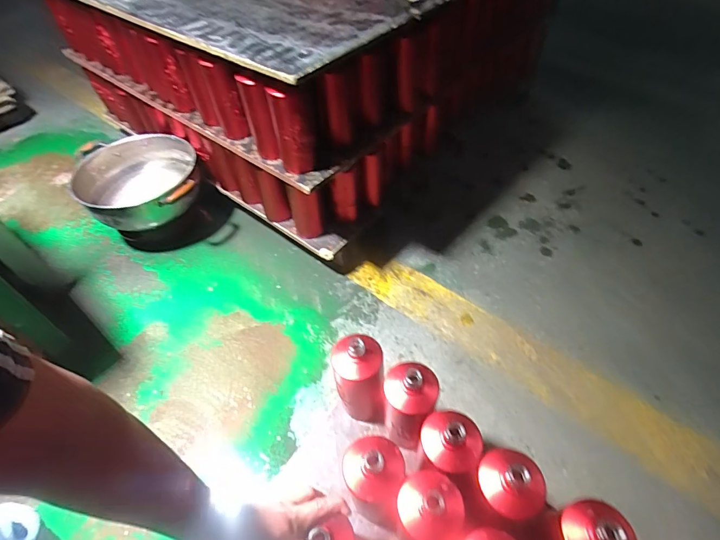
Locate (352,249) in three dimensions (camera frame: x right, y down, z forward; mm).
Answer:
(-21, -56, 1080)

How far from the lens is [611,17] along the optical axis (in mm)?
1337

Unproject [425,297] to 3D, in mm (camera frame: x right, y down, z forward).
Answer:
(169, 72, 1035)

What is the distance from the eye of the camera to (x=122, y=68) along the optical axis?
3.686 feet

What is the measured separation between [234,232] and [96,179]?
16.24 inches

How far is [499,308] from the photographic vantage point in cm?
100.5

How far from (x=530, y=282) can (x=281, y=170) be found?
68.1cm

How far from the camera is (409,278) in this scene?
3.530ft

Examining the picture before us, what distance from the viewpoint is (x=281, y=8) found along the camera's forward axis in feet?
2.676

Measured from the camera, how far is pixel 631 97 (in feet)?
4.482

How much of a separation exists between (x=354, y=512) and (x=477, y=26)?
3.784 feet

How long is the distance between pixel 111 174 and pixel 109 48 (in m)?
0.341

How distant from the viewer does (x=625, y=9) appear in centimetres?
131.7

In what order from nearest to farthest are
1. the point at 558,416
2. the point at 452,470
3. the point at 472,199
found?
the point at 452,470
the point at 558,416
the point at 472,199

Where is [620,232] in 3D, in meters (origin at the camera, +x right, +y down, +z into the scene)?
(0.723, -0.105, 1.120)

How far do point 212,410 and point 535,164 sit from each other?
3.957 feet

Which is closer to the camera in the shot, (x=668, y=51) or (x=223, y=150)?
(x=223, y=150)

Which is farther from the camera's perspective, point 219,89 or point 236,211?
point 236,211

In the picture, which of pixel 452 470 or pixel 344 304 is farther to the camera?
pixel 344 304

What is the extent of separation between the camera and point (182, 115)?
39.61 inches

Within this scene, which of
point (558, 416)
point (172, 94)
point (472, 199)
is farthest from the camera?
point (472, 199)

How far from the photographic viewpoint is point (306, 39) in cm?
73.3

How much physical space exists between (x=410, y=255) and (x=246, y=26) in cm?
65.7
